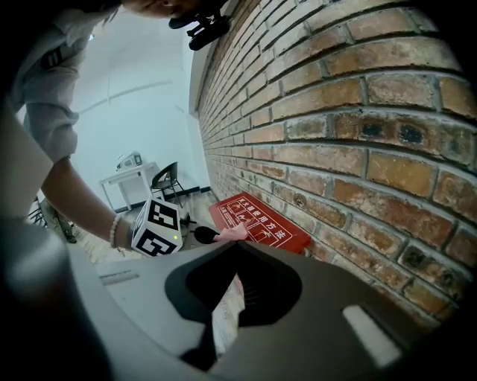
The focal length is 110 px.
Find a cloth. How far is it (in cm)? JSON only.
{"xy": [232, 232], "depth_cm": 23.9}
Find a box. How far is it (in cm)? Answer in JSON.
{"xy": [263, 223], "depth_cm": 32.8}
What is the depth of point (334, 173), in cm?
18.2
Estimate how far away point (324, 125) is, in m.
0.17
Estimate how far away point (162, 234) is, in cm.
13.4
